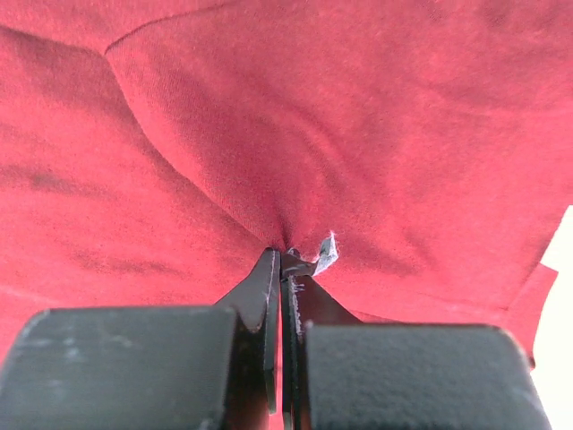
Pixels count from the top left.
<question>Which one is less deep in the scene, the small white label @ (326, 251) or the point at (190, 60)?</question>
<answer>The point at (190, 60) is the nearer one.</answer>
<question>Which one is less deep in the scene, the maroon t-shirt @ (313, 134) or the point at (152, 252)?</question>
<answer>The maroon t-shirt @ (313, 134) is the nearer one.</answer>
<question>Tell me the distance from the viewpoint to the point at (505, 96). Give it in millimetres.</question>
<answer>Roughly 148 millimetres from the viewpoint.</answer>
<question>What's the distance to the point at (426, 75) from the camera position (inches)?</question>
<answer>Roughly 5.6 inches from the viewpoint.</answer>
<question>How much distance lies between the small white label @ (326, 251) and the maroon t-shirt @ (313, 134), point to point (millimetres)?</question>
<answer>The distance is about 53 millimetres.</answer>
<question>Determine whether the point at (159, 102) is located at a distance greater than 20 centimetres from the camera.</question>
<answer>no</answer>
